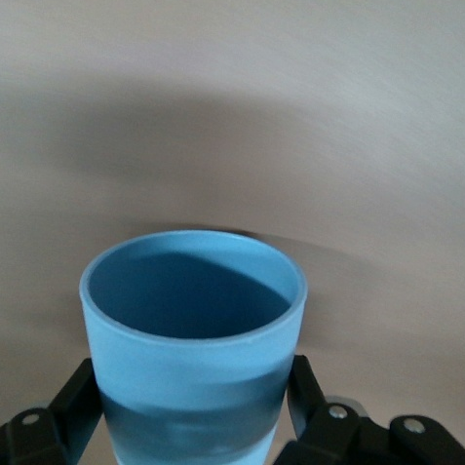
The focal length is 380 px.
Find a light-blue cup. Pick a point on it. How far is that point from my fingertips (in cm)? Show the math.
Where the fingertips would meet: pixel (195, 369), depth ≈ 16.4 cm
Light-blue cup: pixel (193, 313), depth ≈ 17.2 cm
Ahead = object depth − fingertip depth = 17.2 − 16.4 = 0.8 cm
Right of the fingertips ≈ -0.2 cm
Down from the fingertips ≈ -2.3 cm
Total distance = √(ahead² + right² + down²) = √(0.8² + (-0.2)² + (-2.3)²) = 2.4 cm
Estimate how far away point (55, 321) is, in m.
0.196
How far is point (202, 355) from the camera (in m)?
0.101
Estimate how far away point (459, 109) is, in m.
0.146
